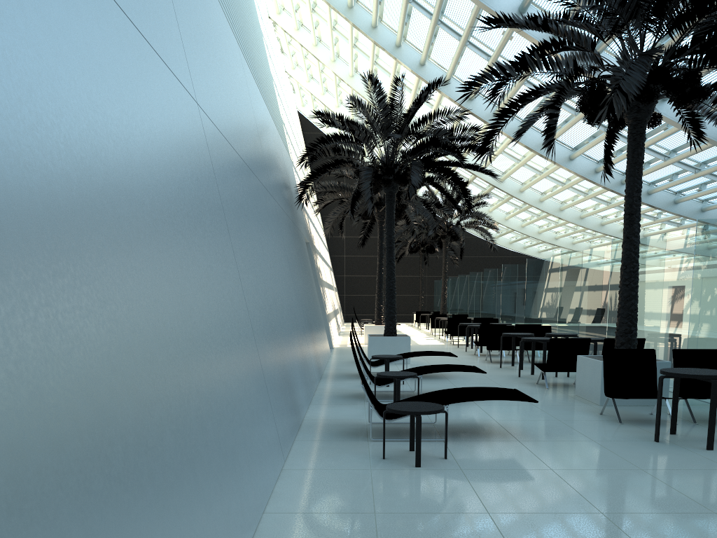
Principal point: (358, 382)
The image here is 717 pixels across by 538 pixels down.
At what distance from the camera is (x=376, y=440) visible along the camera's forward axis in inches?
261

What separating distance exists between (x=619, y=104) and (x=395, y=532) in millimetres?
6089

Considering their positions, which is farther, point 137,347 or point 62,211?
point 137,347

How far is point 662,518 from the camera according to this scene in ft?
14.1

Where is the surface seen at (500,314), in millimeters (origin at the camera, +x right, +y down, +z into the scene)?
(5145, -2483, 22150)

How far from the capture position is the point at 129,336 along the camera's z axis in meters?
2.60

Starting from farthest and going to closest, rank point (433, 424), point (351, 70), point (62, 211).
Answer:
point (351, 70) → point (433, 424) → point (62, 211)

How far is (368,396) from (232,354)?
2.31 m

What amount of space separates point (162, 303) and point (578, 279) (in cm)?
1282

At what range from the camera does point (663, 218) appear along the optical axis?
2282 centimetres

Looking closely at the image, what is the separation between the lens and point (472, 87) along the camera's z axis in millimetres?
8736

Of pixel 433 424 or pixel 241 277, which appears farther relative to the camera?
pixel 433 424

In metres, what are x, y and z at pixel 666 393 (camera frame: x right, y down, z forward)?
(4.46, 0.15, 8.84)

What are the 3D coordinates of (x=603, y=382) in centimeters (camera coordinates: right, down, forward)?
(353, -1, 882)

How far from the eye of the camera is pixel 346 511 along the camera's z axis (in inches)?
175

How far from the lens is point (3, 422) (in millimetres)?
1607

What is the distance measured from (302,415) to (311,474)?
99.5 inches

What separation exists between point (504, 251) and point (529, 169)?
52.5ft

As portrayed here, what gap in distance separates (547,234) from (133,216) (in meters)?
32.2

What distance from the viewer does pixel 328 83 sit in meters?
30.2

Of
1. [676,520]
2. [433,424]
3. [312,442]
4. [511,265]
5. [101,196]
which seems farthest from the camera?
[511,265]

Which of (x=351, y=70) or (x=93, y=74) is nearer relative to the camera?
(x=93, y=74)

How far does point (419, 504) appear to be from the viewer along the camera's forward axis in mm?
4598
